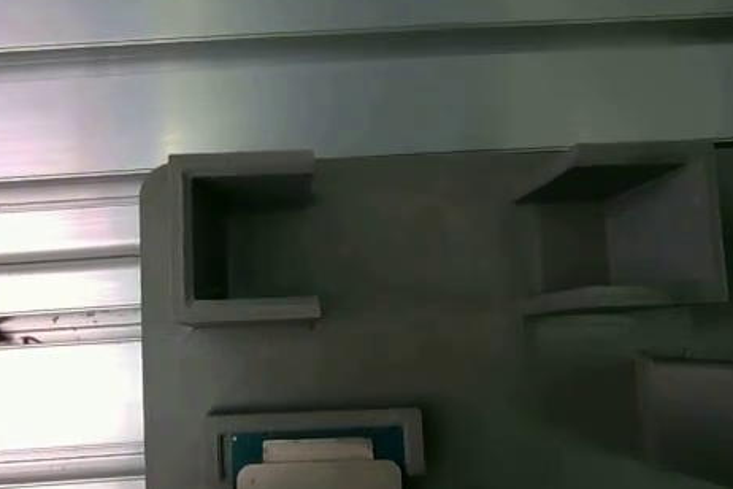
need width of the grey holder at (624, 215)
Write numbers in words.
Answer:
Forty-eight millimetres.
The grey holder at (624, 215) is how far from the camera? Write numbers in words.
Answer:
One hundred seventy-one millimetres.
